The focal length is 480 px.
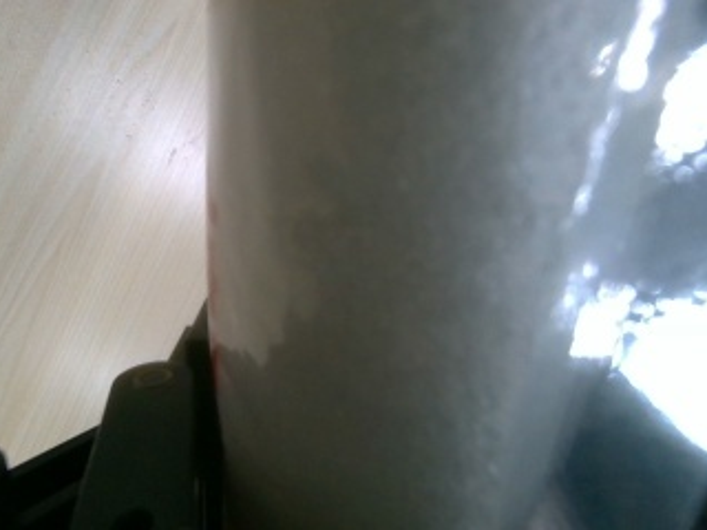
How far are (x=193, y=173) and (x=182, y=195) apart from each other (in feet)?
0.066

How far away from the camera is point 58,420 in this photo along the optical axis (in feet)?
1.141

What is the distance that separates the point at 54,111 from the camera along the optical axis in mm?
212

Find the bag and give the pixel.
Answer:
[396, 274]

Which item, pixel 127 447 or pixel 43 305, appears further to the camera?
pixel 43 305

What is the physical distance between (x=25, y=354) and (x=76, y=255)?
6.7 cm

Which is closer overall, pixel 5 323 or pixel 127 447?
pixel 127 447

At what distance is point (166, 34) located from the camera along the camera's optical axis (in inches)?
10.60

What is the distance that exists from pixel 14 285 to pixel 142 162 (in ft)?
0.359

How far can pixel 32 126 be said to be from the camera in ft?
0.668

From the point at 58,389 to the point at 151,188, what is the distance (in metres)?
0.160

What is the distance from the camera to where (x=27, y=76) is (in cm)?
19.0

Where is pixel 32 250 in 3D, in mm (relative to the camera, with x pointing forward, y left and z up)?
(239, 170, 8)

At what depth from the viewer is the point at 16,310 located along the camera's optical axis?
24.8 cm

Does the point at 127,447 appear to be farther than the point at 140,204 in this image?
No

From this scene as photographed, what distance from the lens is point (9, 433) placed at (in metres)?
0.293

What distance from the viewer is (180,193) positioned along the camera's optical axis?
1.227ft

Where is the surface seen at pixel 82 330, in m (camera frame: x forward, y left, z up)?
(0.324, 0.192, -0.046)
